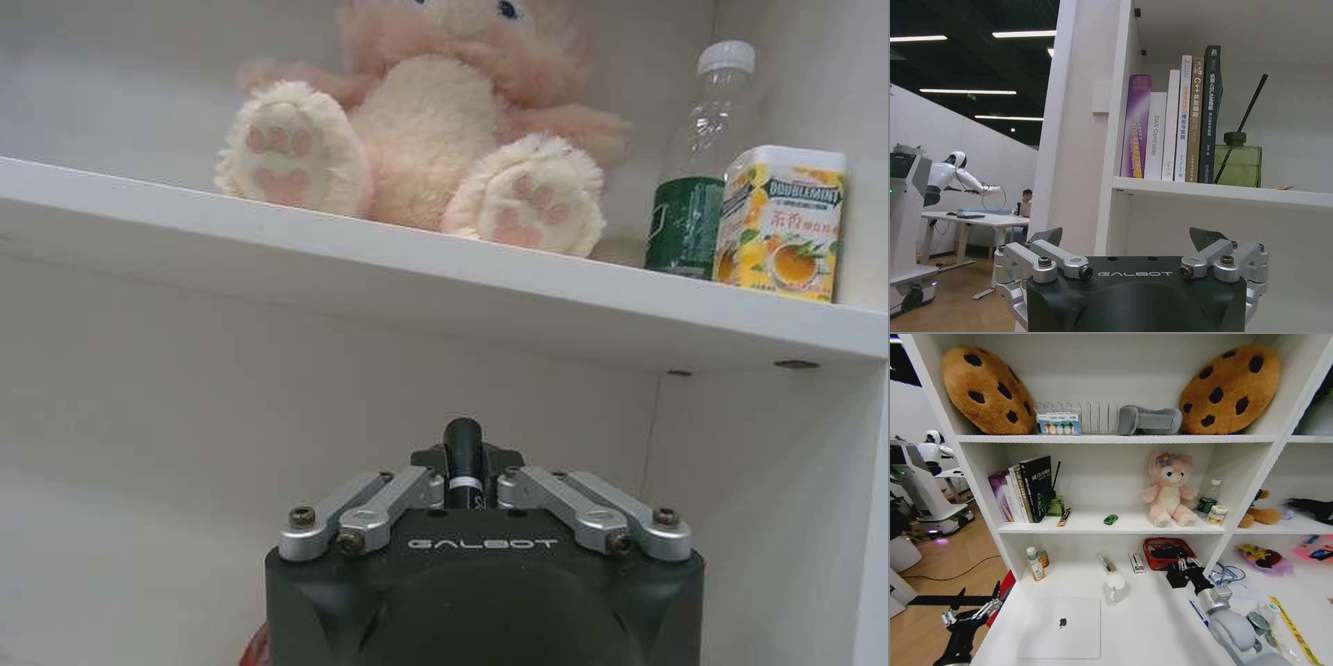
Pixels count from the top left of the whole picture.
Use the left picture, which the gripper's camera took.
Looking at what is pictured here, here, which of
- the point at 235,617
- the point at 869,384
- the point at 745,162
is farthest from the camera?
the point at 235,617

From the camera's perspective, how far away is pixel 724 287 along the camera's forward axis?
0.693ft

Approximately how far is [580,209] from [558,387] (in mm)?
229

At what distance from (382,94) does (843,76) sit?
0.249 m

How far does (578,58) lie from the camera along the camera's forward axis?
392 mm

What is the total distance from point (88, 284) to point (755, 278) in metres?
0.496

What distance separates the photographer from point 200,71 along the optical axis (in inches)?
18.63

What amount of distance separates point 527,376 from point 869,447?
10.06 inches

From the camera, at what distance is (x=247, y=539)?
17.41 inches

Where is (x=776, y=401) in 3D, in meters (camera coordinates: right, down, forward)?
(0.175, 0.033, 0.276)

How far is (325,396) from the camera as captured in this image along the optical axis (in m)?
0.451

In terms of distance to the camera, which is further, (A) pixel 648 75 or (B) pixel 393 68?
(A) pixel 648 75

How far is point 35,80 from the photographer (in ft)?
1.570

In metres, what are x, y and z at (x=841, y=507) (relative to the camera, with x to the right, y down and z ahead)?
(0.165, 0.069, 0.218)

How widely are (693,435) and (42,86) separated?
60.9 cm

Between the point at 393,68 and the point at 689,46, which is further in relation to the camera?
the point at 689,46

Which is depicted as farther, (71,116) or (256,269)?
(71,116)

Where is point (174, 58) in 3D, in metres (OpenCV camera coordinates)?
(-0.232, -0.249, 0.475)

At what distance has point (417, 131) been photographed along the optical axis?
0.317 metres

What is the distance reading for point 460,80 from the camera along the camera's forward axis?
341 mm

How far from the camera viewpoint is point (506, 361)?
0.448 m

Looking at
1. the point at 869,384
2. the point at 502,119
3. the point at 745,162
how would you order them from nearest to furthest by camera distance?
the point at 869,384
the point at 745,162
the point at 502,119

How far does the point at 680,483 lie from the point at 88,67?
23.48 inches
